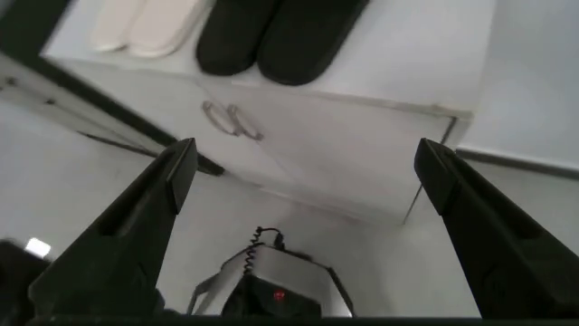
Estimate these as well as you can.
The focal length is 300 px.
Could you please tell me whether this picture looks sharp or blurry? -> The picture looks rather soft and blurry overall.
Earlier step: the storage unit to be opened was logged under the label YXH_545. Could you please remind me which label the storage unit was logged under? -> YXH_545
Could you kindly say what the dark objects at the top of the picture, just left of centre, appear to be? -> They appear to be a pair of black slippers or similar flat footwear.
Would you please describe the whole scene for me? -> The camera looks down at a white cabinet with a pair of grey handles on its front, and black and pale slipper-like items rest on top of it. Two black gripper fingers reach in from the left and right sides. At the bottom is a grey and black device with a coiled black cord and a small red mark, above a pale floor.
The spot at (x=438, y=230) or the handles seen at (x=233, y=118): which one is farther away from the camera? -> The spot at (x=438, y=230)
